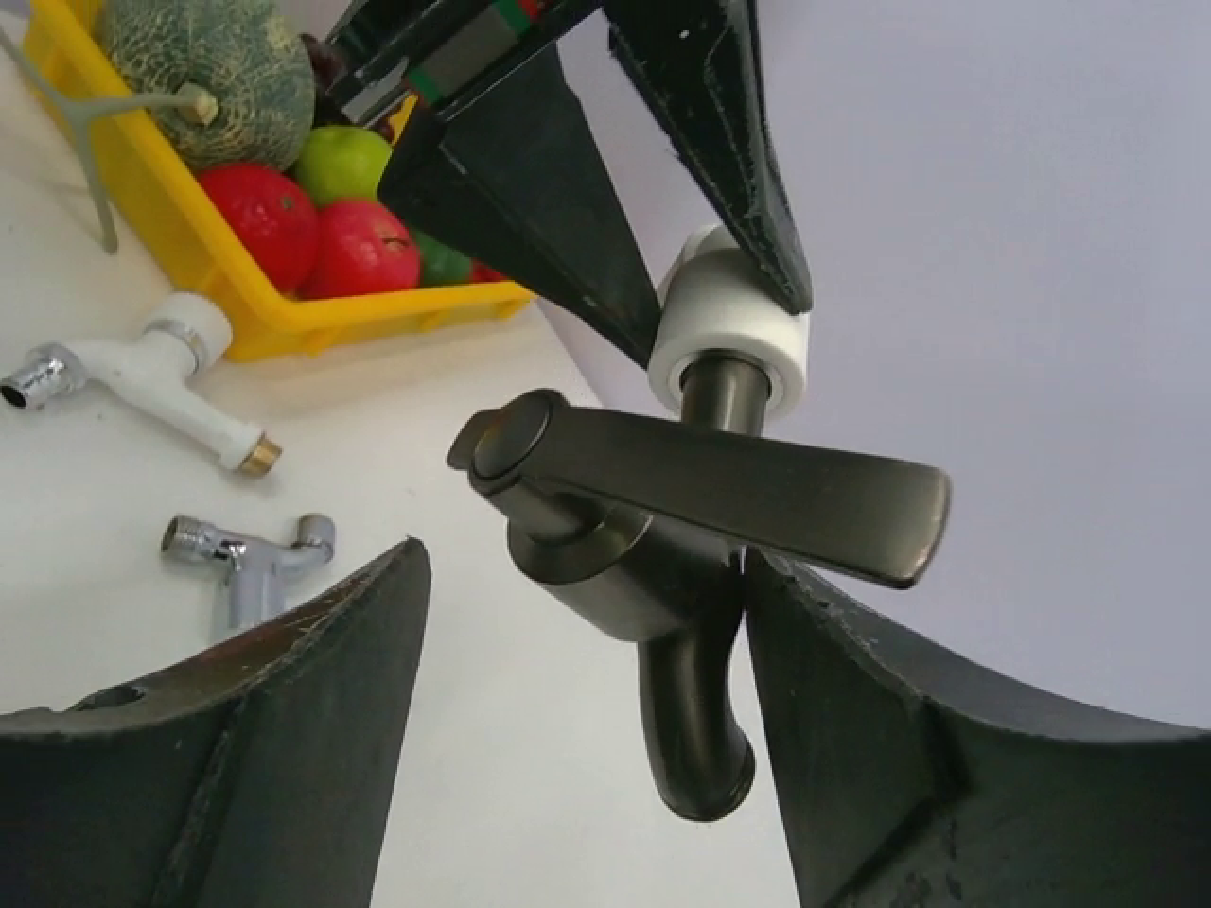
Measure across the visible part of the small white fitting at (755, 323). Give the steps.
Real span ≈ 3.4 cm
Opposite edges: (663, 316), (808, 327)
Span in pixels = √((808 − 663)² + (327 − 316)²) = 145 px
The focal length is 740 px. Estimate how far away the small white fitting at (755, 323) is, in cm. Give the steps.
Depth = focal length × real span / span in pixels = 740 × 3.4 / 145 = 17.4 cm
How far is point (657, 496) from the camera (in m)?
0.089
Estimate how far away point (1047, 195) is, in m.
0.566
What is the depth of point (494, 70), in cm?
13.4
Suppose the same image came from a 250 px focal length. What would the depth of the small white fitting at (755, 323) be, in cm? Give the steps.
Depth = focal length × real span / span in pixels = 250 × 3.4 / 145 = 5.9 cm
